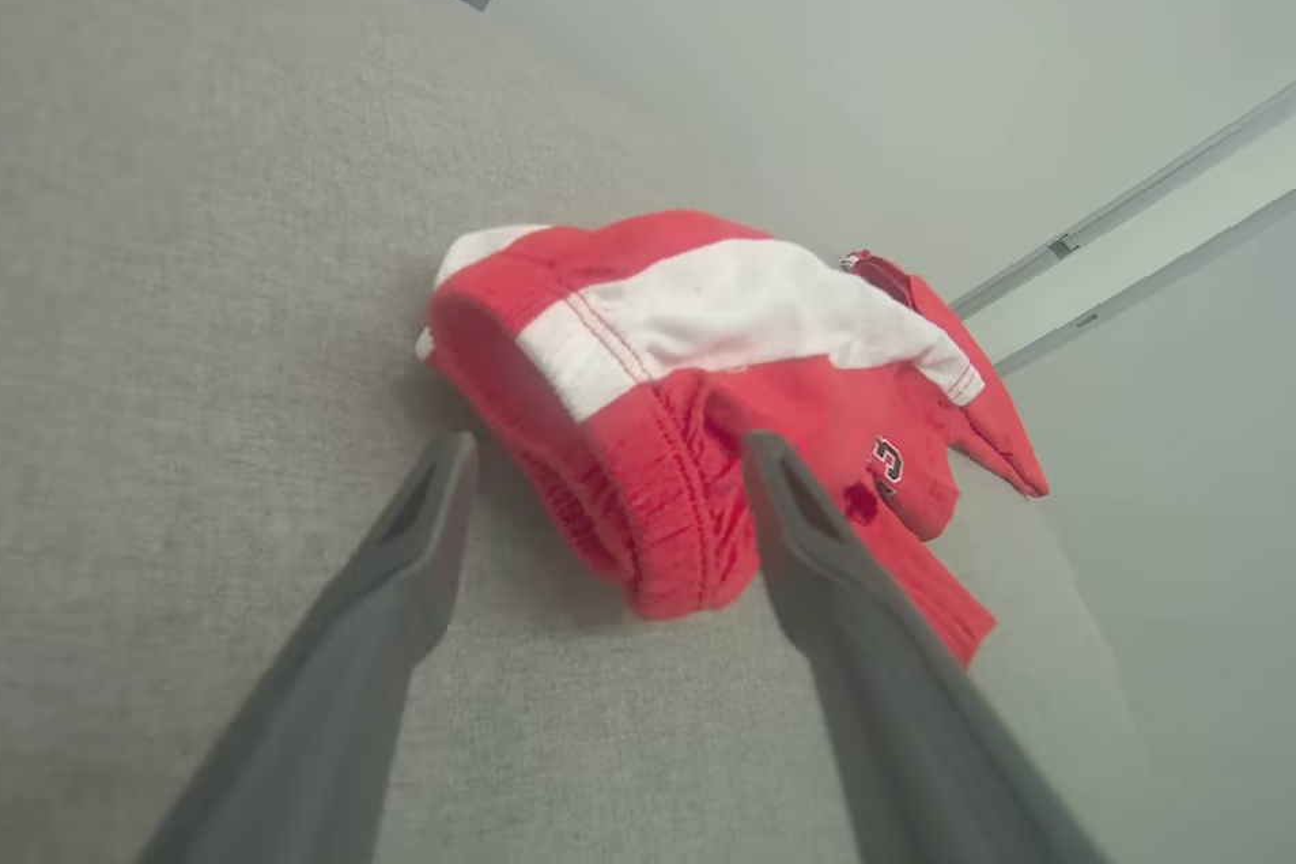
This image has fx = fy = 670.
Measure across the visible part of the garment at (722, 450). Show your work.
Real size ~ 9.5 cm
Endpoints: (678, 616), (779, 240)
Apparent size = sqrt((779 - 678)**2 + (616 - 240)**2) = 389 px
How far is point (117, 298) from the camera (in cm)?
13.2
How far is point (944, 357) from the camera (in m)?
0.315
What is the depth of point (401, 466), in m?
0.157
